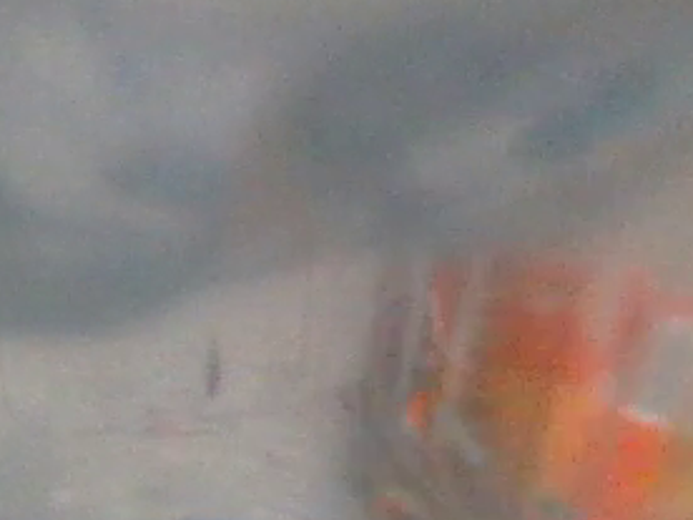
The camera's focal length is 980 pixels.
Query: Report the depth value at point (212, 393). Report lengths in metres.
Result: 0.246 m
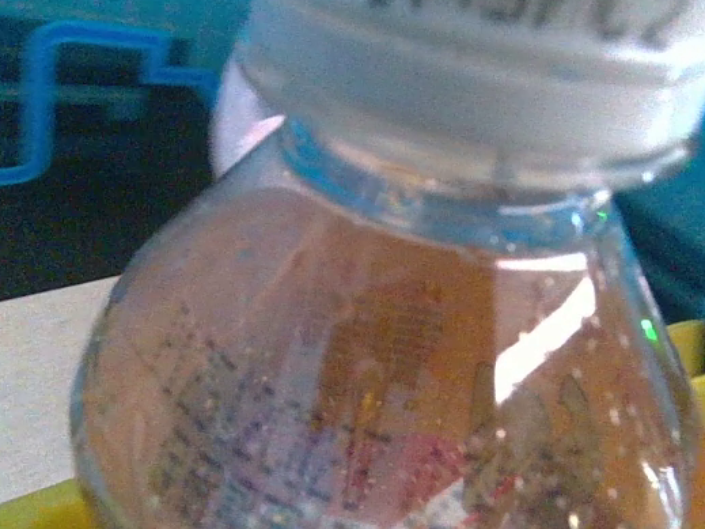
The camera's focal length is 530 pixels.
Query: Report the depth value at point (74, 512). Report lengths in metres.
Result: 0.066 m
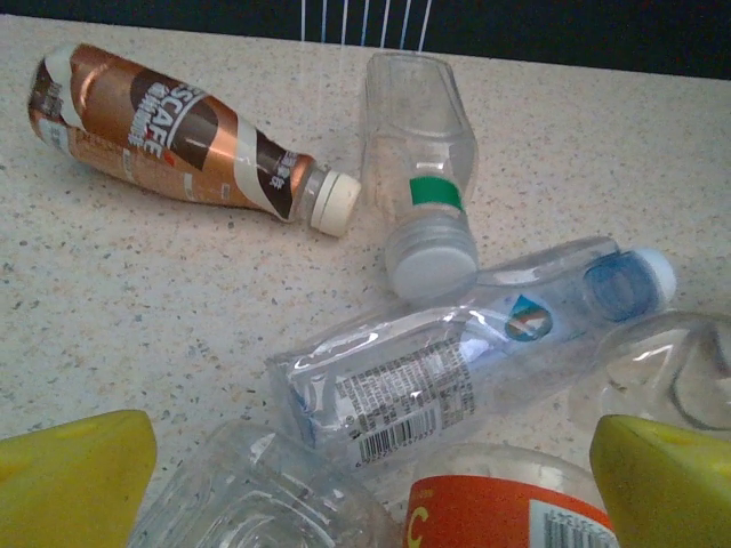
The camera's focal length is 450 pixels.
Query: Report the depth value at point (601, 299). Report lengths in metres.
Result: 0.181 m
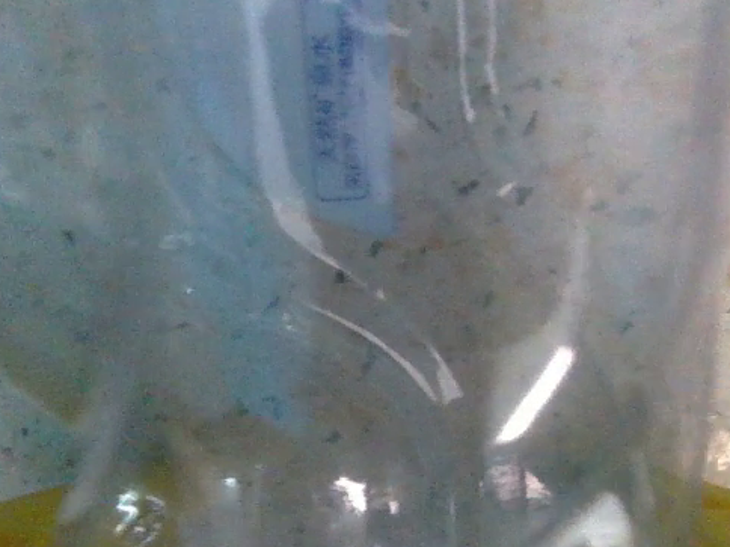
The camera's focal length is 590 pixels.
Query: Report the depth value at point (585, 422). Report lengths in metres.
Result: 0.086 m
